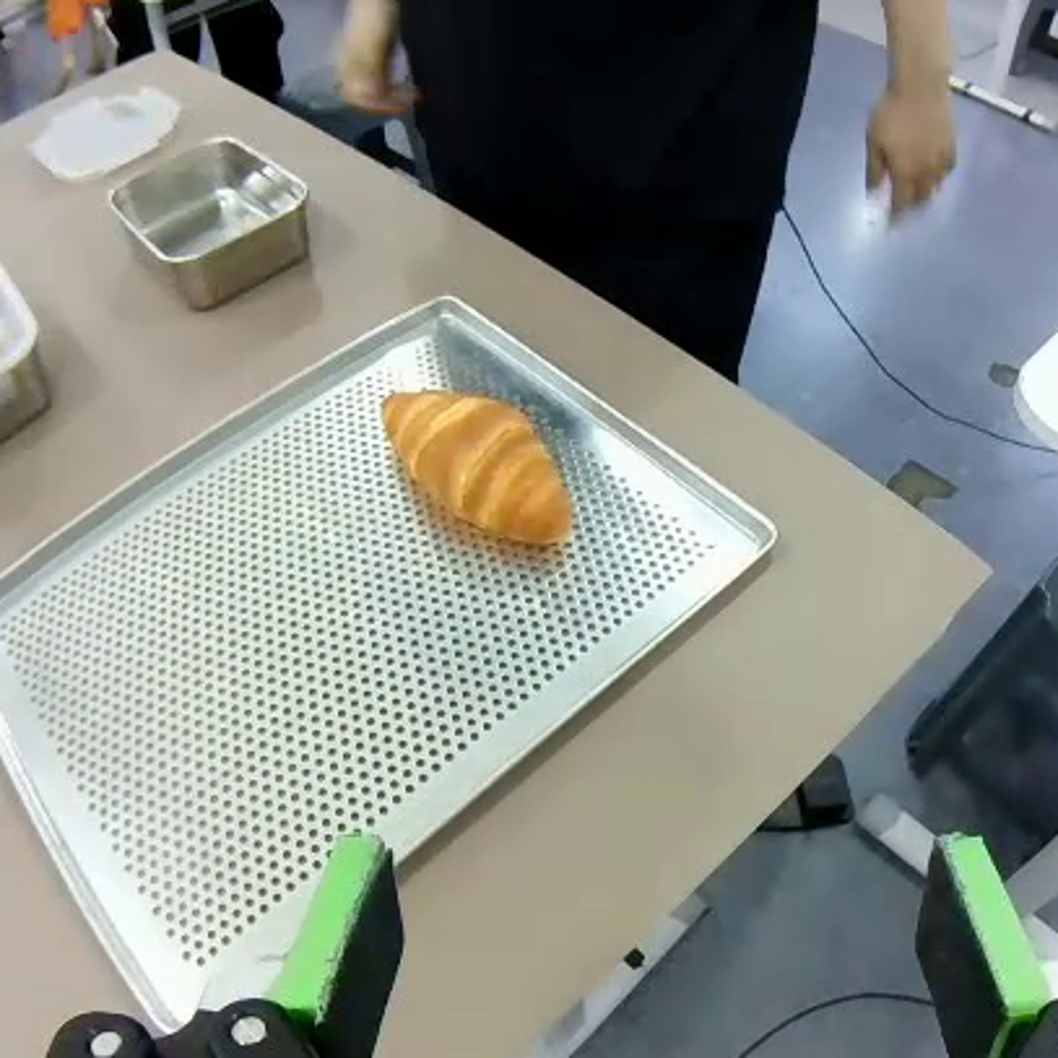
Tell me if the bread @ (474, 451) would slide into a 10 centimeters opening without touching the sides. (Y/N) Y
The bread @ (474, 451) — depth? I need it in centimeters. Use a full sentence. The range from the camera to the bread @ (474, 451) is 49.7 centimeters.
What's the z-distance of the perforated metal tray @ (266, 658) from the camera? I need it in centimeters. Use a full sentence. The z-distance from the camera to the perforated metal tray @ (266, 658) is 46.6 centimeters.
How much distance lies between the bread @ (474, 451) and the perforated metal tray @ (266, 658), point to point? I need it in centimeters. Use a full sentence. The real-world distance between the bread @ (474, 451) and the perforated metal tray @ (266, 658) is approximately 15.8 centimeters.
